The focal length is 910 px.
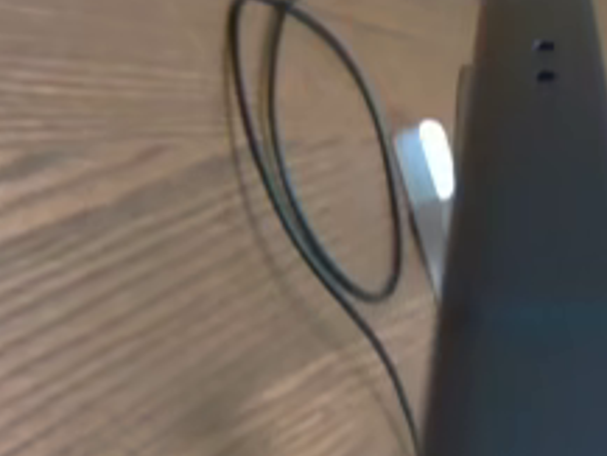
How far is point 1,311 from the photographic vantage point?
320 mm

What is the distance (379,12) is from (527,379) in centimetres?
67.2

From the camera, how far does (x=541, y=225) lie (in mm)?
83

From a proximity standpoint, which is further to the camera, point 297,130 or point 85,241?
point 297,130

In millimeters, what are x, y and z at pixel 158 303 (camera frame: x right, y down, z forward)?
(-55, 30, 389)

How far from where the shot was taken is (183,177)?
426 millimetres

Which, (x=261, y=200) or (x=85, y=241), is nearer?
(x=85, y=241)

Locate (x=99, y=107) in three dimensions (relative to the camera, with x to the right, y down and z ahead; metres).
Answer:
(-0.077, -0.048, 0.388)

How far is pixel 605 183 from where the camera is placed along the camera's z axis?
8.7 centimetres

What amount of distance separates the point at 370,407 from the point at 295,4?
0.25 metres

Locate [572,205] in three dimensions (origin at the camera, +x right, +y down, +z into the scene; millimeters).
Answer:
(26, -2, 85)

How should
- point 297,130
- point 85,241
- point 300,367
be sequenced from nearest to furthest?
1. point 85,241
2. point 300,367
3. point 297,130

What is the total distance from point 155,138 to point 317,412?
0.16 meters

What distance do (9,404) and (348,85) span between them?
361 mm

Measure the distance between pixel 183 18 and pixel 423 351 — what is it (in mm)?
279

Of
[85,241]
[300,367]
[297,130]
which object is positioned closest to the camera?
[85,241]

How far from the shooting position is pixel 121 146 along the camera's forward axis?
39.4cm

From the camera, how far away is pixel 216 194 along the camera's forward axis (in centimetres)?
44.8

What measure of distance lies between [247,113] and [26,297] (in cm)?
18.5

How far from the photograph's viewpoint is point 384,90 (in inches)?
26.63

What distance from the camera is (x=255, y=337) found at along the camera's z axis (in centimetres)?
44.7

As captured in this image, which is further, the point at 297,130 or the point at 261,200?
the point at 297,130

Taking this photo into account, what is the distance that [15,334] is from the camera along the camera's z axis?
0.32 m
